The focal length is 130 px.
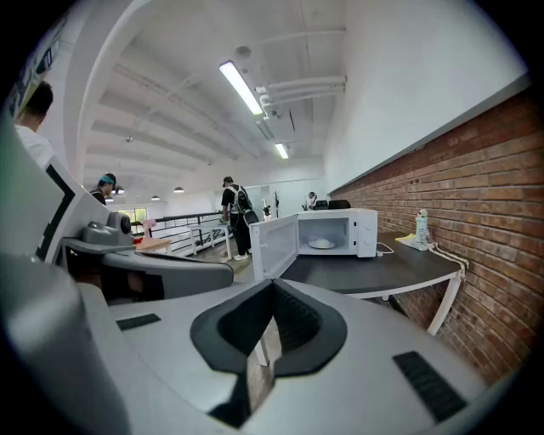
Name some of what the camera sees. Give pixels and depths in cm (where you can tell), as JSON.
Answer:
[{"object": "dark table", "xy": [382, 270], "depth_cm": 44.5}, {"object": "railing", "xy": [184, 229]}, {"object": "small bottle", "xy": [422, 228]}, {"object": "brick wall", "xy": [476, 195]}, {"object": "white microwave", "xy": [336, 231], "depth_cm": 89.5}]

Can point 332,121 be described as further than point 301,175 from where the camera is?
No

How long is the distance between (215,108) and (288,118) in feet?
5.545

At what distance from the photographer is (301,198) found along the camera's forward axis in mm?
4998

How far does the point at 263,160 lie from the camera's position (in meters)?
5.268

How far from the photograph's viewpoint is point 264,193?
5419 mm

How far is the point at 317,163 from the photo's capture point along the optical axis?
469.9cm

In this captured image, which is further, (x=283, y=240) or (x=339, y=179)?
(x=339, y=179)

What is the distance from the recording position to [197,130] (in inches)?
120.17

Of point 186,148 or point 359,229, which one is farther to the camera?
point 186,148

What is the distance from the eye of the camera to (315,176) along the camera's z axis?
4.770 metres

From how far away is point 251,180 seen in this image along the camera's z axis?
543.4 cm

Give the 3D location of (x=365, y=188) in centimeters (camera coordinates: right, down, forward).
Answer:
(136.2, -42.0, 167.4)

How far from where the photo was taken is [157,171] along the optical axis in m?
4.102

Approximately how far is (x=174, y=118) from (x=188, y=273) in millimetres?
4158

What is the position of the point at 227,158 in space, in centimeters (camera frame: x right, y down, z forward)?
(-206.7, -255.7, 523.1)

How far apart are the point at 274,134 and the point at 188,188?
15.130 ft

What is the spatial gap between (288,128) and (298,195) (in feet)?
8.963
